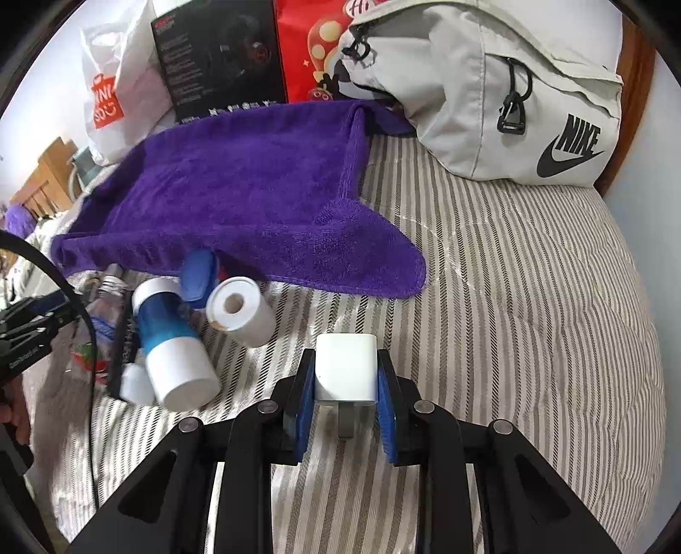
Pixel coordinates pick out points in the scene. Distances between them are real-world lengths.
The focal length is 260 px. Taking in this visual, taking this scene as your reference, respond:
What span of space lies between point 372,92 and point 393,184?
6.35 inches

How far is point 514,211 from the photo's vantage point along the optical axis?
19.2 centimetres

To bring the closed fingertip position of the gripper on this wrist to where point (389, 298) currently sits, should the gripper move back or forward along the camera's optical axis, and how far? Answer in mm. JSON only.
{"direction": "forward", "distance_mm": 23}

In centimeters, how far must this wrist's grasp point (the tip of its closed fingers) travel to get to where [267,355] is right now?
4.5

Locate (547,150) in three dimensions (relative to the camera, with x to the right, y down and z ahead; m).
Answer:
(0.184, -0.127, 0.160)

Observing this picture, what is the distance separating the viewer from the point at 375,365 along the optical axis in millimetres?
100

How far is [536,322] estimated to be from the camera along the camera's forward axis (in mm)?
139

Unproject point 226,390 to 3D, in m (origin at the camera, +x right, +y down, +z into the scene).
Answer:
(-0.066, 0.056, 0.127)

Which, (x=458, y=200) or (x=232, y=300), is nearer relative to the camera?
(x=232, y=300)

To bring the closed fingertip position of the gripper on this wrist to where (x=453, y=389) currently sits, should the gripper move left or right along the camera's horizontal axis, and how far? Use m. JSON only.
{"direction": "right", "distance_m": 0.056}

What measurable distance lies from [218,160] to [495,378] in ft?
1.044

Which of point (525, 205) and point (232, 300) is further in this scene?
point (525, 205)

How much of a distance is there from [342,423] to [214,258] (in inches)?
4.33

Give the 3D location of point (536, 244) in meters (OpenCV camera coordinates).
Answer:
(0.157, -0.037, 0.172)

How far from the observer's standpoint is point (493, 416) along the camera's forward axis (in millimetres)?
113

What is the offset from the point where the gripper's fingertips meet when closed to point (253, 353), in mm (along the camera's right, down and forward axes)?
(-53, -1, 9)

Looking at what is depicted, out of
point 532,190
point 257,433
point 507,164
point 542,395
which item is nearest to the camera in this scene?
point 257,433

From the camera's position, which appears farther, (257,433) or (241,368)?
(241,368)

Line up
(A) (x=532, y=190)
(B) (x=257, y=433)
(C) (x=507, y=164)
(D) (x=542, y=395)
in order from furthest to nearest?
(A) (x=532, y=190)
(C) (x=507, y=164)
(D) (x=542, y=395)
(B) (x=257, y=433)

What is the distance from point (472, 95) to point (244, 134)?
0.250 meters

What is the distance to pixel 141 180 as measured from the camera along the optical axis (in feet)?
0.807

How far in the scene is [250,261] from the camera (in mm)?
146

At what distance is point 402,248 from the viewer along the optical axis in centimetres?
14.6

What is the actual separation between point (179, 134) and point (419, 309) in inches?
14.38

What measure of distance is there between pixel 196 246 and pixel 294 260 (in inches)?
2.53

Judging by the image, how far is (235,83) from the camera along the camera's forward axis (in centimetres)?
26.8

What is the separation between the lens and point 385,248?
0.463 ft
